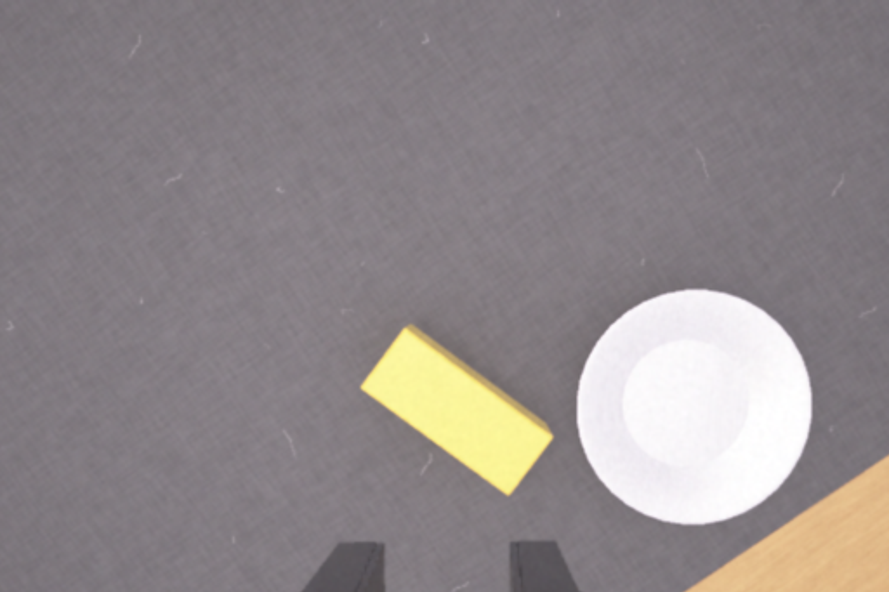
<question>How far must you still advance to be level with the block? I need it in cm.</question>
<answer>About 23.4 cm, forward only.</answer>
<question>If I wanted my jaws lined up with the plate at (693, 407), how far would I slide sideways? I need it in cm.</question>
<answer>Maybe 14.8 cm right.</answer>
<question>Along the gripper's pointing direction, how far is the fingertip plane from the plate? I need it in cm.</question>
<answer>27.5 cm from the fingertips.</answer>
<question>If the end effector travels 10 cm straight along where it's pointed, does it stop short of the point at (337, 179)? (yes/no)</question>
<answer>yes</answer>
